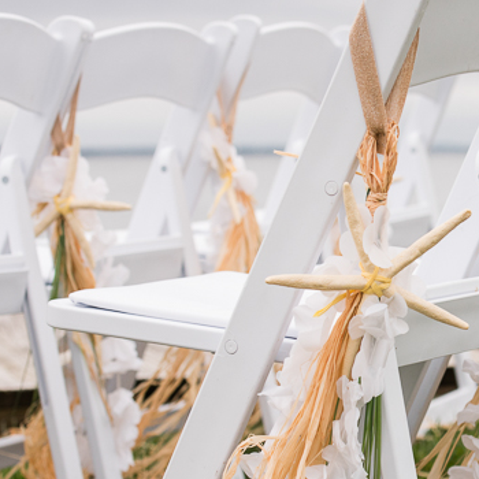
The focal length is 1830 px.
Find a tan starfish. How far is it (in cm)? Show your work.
Location: (375, 274)
Opposite edges: (268, 277), (463, 222)
Size in the image = sqrt((463 - 268)**2 + (277 - 222)**2) = 203 px
True size ~ 19.2 cm
Distance from the camera = focal length * true size / size in the image = 1830 * 19.2 / 203 = 173.1 cm
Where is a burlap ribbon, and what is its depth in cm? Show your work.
Location: (378, 110)
Opposite edges: (364, 6), (372, 214)
Size in the image = sqrt((372 - 364)**2 + (214 - 6)**2) = 208 px
True size ~ 19.9 cm
Distance from the camera = focal length * true size / size in the image = 1830 * 19.9 / 208 = 175.1 cm
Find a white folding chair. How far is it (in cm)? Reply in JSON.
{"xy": [470, 297], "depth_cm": 188.9}
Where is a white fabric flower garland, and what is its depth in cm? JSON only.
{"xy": [337, 453], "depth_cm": 177.2}
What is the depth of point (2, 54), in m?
2.342
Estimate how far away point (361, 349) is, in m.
1.756
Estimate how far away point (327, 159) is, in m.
1.756
